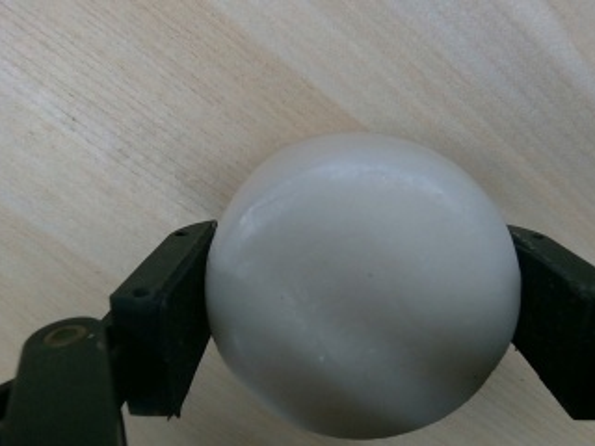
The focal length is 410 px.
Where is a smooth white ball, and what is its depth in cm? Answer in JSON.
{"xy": [363, 277], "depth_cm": 7.4}
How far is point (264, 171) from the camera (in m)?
0.077
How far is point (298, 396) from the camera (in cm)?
8.1
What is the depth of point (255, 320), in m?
0.078
